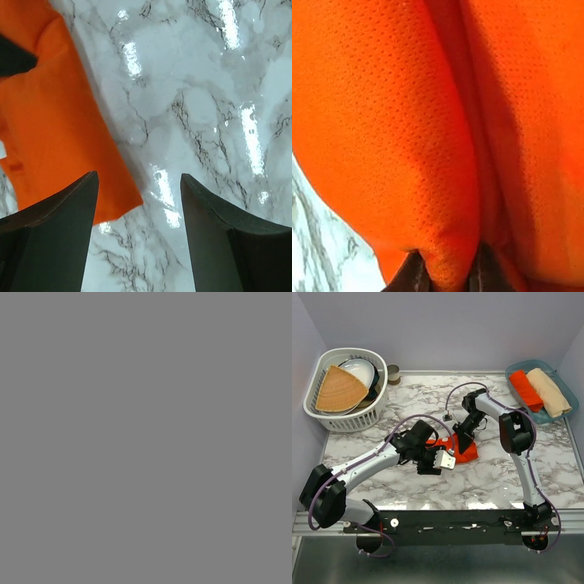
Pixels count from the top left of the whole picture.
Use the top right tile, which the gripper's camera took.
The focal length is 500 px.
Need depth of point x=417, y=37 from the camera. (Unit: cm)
Depth: 12.1 cm.
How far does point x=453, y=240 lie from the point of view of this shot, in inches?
4.7 in from the camera.
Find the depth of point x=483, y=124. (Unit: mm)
Approximately 140 mm.
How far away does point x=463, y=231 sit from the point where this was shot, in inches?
Roughly 4.7 in from the viewpoint.
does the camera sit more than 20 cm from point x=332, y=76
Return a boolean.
false
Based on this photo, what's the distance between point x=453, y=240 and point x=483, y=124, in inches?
About 1.4 in.
